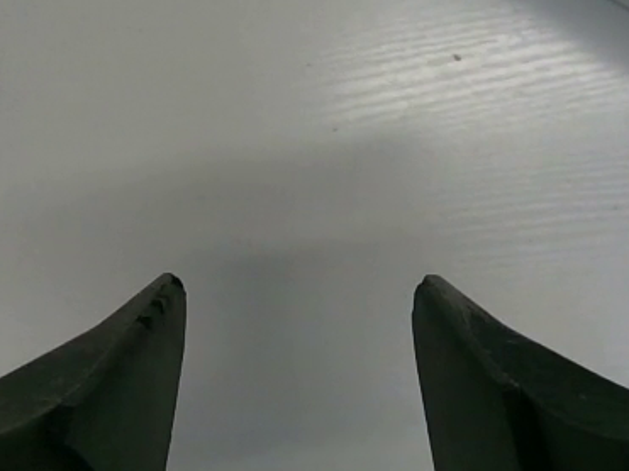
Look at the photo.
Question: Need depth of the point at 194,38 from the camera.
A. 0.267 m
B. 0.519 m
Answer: A.

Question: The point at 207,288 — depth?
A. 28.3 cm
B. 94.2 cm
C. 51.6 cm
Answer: A.

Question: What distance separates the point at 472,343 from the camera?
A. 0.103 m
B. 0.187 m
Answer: A.

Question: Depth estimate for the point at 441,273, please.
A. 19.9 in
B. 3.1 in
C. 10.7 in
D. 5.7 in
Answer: C.

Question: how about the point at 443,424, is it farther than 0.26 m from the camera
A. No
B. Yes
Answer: A.

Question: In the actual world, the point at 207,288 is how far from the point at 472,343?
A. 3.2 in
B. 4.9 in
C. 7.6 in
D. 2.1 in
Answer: C.

